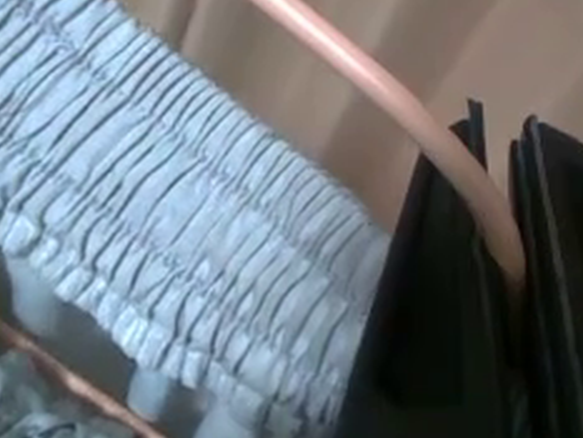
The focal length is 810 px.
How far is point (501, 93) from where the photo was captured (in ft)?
2.51

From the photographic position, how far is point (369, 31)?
78.3 cm

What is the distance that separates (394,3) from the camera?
74.7cm

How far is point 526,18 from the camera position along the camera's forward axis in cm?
68.4
